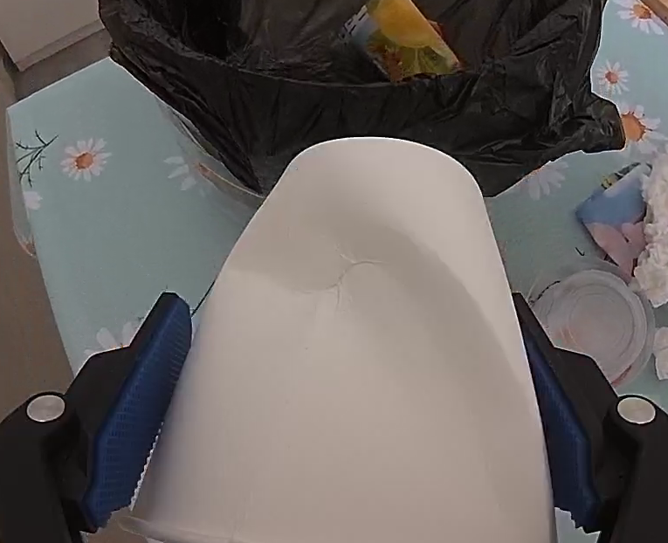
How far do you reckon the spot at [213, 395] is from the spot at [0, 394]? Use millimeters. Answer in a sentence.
The estimated distance from the spot at [0, 394] to the spot at [213, 395] is 605 mm.

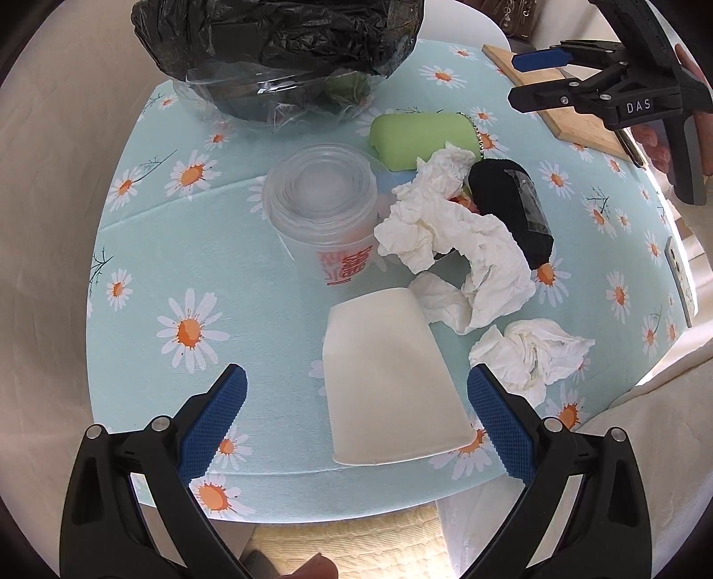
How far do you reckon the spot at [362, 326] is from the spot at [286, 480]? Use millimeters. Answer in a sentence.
The estimated distance from the spot at [286, 480] to the spot at [362, 326] is 131 mm.

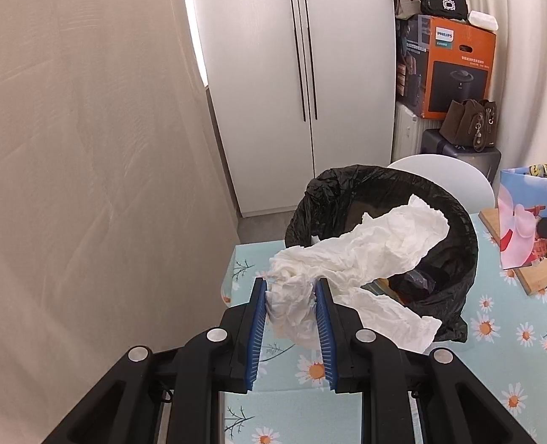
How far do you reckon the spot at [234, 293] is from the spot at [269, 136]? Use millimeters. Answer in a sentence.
The estimated distance from the spot at [269, 136] to the spot at [234, 293] is 1099 mm.

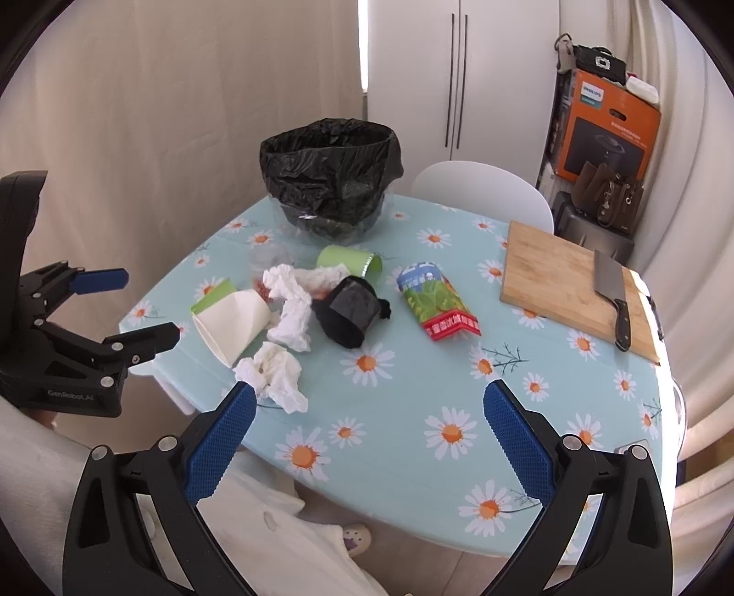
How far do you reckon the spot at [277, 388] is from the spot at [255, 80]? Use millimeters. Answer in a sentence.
The estimated distance from the spot at [255, 80] to the spot at [277, 388] is 926 mm.

